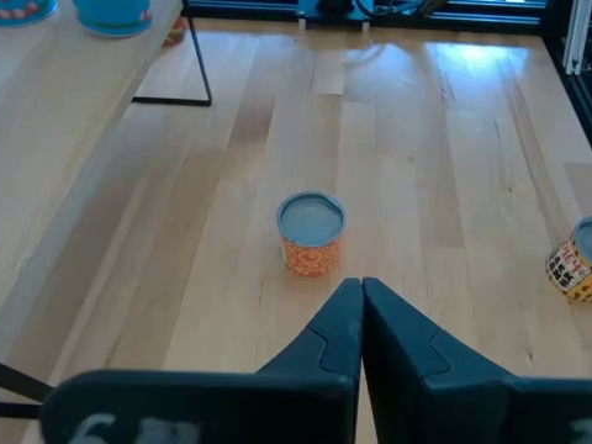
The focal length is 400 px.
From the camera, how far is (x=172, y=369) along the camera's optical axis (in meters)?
0.358

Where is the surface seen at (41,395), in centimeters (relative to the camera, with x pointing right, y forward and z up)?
(-16.4, 26.5, -11.2)

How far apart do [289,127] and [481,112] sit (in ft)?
0.889

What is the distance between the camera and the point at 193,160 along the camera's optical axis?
0.504 metres

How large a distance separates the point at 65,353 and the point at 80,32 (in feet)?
0.999

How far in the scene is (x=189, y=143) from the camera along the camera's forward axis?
52.2cm

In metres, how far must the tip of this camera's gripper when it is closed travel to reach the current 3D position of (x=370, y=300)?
0.020

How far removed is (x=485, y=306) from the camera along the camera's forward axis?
38.0 cm

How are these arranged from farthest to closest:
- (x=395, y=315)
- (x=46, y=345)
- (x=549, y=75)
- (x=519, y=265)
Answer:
(x=549, y=75) > (x=519, y=265) > (x=46, y=345) > (x=395, y=315)

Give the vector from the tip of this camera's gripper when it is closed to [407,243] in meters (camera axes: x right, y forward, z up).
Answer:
(0.104, 0.316, -0.003)

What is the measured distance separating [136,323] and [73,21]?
1.010ft

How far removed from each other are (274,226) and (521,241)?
0.892 ft

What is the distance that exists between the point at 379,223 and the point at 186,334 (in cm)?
22.9

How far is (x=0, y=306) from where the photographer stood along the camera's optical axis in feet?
0.763

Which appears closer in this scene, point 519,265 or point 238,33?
point 519,265

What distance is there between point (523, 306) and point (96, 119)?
1.377 ft

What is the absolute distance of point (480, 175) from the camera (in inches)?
18.75

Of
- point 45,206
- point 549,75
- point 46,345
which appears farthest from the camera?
point 549,75

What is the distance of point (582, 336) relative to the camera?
0.359 metres

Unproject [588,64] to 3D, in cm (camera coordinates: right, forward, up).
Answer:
(52.1, 67.2, 28.0)

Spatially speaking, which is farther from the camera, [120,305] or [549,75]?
[549,75]

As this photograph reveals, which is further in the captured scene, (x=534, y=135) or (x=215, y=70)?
(x=215, y=70)

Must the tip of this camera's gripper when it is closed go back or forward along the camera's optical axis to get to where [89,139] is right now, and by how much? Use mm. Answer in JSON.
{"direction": "forward", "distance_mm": 204}

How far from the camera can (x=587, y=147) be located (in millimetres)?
502

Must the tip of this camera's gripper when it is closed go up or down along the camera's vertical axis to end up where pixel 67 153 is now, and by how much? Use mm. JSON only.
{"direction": "up", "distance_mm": 70}

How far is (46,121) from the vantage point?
1.067 feet

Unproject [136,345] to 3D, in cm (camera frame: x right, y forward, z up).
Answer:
(-14.5, 37.1, -11.3)
